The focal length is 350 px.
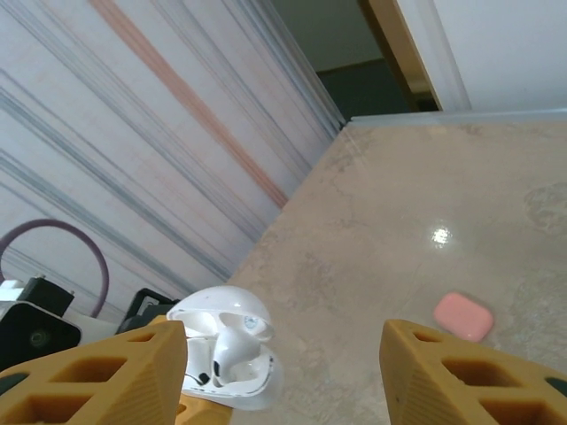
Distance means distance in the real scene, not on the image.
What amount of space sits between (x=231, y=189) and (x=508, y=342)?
0.582m

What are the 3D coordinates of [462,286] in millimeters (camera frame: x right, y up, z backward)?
(229, -96, -438)

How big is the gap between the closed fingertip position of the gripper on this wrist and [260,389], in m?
0.050

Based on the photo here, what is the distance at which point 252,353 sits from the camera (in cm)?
13.4

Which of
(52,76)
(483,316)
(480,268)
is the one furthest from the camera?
(52,76)

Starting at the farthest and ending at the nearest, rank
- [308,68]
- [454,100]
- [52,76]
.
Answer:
[308,68]
[454,100]
[52,76]

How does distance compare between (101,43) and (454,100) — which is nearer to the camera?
(101,43)

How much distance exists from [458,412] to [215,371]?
0.097 meters

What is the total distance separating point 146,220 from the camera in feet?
2.277

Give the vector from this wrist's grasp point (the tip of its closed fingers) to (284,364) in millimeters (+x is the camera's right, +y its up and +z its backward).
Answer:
(4, -197, -428)

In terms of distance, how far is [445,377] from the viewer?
6.3cm

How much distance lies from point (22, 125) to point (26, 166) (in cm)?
6.7

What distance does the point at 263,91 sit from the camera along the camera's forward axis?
793 mm

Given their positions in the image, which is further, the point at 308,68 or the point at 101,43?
the point at 308,68

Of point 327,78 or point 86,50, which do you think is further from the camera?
point 327,78

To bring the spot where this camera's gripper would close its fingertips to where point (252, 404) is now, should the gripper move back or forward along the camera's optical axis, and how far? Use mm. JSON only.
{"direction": "forward", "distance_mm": 42}

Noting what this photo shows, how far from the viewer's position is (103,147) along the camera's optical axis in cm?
63.0

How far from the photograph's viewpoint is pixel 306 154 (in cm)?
89.1

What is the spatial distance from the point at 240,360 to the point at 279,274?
1.746 ft

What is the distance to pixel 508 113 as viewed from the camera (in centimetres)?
57.5

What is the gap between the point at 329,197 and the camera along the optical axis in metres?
0.719

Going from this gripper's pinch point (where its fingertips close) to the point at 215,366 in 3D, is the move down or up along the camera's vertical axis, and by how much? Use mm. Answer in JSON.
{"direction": "down", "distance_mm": 25}

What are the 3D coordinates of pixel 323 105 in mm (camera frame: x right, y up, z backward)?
(106, 262, -872)

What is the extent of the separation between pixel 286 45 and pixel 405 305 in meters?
0.607

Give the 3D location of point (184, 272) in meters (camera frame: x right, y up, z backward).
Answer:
(-0.210, -0.134, -0.756)

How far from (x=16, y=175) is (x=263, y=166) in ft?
1.553

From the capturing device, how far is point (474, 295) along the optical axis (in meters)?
0.422
